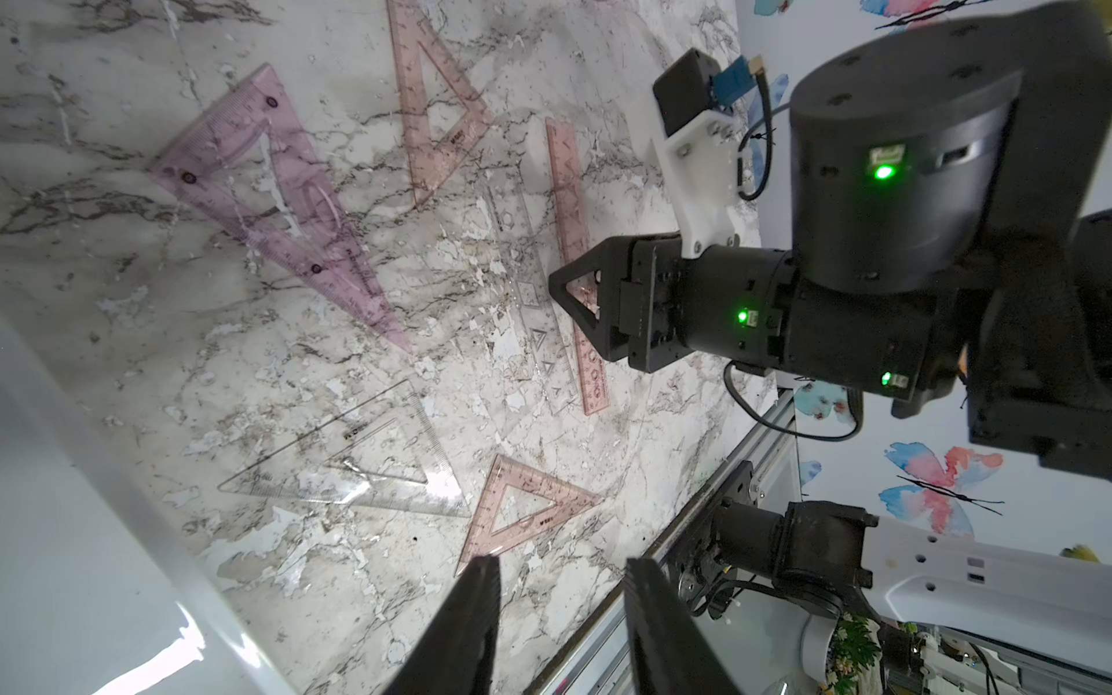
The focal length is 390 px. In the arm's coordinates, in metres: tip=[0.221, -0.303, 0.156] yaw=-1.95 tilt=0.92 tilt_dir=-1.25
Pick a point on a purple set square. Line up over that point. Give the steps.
Purple set square: at (271, 198)
Going straight down, the gripper lands at: (360, 477)
Error right in the image: about -0.040 m
Error up in the image: about 0.120 m
Image right, in the arm's axes = (cos(yaw), sin(yaw)) = (cos(-1.95), sin(-1.95)) = (-0.370, -0.929)
Image up, in the arm's axes = (-sin(yaw), cos(yaw)) = (0.929, -0.370)
Move = error right * image right + error up * image up = -0.040 * (-0.370, -0.929) + 0.120 * (0.929, -0.370) = (0.126, -0.007) m
Target = tip + move = (0.221, -0.303) + (0.126, -0.007) = (0.347, -0.310) m
Distance to move = sqrt(0.126^2 + (-0.007)^2) = 0.126 m
Already lined up (within 0.02 m)? 0.126 >= 0.02, so no
